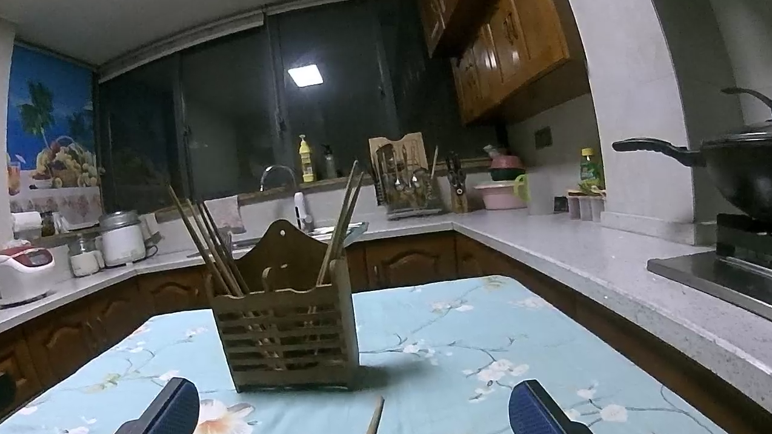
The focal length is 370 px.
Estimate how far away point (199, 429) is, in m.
0.328
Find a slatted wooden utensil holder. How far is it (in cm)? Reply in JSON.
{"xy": [288, 334], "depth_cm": 38.3}
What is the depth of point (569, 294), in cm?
51.6
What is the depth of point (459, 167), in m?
1.693
